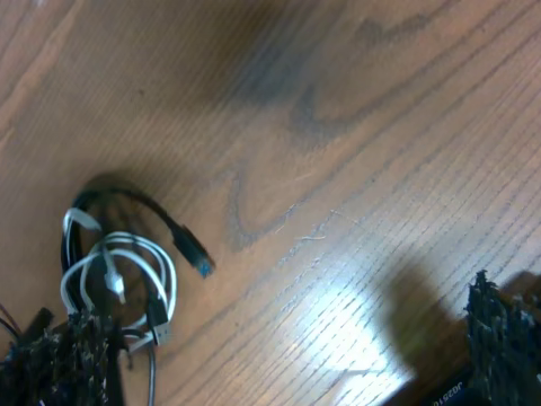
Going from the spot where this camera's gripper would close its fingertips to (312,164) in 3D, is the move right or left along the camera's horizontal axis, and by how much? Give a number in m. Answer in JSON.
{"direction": "right", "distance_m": 0.030}

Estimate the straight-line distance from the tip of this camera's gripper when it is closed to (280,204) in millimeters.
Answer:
176

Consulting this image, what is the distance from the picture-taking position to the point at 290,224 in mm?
267

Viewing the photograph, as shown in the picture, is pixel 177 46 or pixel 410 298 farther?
pixel 177 46

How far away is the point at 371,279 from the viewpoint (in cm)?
25.7

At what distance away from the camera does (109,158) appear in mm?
297

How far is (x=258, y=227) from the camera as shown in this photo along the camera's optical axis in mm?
273

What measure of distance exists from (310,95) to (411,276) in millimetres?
144

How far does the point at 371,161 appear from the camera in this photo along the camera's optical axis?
24.9 centimetres

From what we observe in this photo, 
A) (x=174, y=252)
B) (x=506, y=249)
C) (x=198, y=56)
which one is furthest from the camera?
(x=174, y=252)

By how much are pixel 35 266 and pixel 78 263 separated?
53 mm

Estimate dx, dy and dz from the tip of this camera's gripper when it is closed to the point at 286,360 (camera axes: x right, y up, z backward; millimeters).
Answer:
(12, -85, -183)

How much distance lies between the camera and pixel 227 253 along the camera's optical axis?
28.1 cm

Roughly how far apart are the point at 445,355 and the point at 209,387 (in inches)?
7.19

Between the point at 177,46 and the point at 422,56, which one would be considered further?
the point at 177,46

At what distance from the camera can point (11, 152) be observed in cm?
32.0

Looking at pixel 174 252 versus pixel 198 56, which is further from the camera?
pixel 174 252

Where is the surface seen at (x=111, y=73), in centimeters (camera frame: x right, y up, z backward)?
(-12.7, 10.3, -29.0)

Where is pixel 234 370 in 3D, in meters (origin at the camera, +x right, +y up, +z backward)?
(-0.028, -0.133, -0.290)

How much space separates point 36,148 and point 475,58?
34.5 centimetres

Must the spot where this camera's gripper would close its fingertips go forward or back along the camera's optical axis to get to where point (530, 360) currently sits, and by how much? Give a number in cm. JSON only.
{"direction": "back", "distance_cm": 2.5}

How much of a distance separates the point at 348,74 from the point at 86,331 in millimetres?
220

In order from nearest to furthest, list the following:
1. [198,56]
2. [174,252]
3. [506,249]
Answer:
[506,249], [198,56], [174,252]

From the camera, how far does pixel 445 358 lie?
25.0cm

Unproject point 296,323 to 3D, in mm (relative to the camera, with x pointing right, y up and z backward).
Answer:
(20, -90, -274)

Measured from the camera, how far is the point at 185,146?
28.0 centimetres

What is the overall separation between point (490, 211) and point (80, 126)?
314mm
